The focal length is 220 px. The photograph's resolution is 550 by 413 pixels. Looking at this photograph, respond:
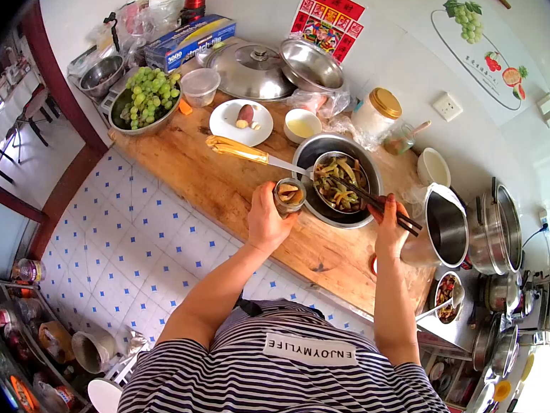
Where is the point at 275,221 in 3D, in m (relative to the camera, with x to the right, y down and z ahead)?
(0.001, 0.027, 0.404)

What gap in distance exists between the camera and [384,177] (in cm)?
66.8

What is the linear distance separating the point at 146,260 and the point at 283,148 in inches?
45.40

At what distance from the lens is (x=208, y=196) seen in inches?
20.12

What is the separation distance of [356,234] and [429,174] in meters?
0.370

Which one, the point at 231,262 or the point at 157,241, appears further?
the point at 157,241

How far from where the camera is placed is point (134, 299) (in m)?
1.107

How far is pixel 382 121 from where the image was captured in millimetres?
620

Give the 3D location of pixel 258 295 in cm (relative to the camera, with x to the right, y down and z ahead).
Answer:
(-10.4, 53.1, 123.9)

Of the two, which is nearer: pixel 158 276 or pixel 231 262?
pixel 231 262

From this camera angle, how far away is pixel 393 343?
0.931 feet

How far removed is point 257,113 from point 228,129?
0.357ft

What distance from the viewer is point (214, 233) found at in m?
1.343

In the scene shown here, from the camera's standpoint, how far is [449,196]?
0.495 m

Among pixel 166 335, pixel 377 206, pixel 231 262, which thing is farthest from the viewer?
pixel 377 206

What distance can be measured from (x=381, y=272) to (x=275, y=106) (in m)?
0.546

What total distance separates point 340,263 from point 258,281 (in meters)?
0.861

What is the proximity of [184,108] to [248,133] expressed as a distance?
0.216 meters

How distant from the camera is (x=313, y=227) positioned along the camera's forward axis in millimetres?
547

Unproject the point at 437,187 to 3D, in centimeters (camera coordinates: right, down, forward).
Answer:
(45.3, -6.0, 49.1)

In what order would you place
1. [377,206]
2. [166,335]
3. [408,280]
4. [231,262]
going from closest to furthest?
1. [166,335]
2. [231,262]
3. [377,206]
4. [408,280]

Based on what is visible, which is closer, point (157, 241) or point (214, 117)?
point (214, 117)

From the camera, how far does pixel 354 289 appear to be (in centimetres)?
52.0
